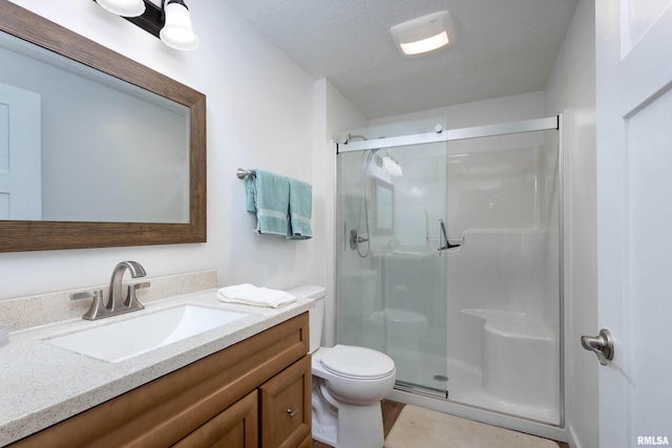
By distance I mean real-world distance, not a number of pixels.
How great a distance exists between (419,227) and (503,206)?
37.1 inches

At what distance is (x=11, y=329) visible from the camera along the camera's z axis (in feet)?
2.73

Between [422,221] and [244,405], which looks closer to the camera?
[244,405]

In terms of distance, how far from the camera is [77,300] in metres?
0.97

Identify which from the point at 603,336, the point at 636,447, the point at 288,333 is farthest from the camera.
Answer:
the point at 288,333

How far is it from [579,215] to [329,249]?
5.17ft

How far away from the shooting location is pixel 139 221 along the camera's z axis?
1168 mm

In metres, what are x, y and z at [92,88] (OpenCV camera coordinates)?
(-0.85, -0.47, 1.05)

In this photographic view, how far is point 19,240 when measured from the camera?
2.82 ft

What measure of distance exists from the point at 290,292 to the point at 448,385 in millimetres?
1297

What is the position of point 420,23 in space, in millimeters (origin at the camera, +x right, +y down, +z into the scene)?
(475, -1127, 1695)

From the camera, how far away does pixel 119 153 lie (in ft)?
3.71

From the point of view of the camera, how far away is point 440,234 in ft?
7.18

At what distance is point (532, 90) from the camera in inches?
101

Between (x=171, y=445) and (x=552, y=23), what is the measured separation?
2.50 meters

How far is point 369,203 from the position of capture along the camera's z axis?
240 cm

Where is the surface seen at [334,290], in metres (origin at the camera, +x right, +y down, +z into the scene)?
(-0.01, 0.53, 2.40)

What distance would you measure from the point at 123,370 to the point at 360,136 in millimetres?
2122

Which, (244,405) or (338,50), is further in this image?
(338,50)

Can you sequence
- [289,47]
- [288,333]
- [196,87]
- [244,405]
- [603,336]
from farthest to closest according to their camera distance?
[289,47] > [196,87] > [288,333] > [244,405] > [603,336]

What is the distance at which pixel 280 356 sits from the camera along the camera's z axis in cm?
105

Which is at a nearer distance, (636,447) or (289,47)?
(636,447)

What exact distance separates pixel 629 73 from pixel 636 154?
16cm
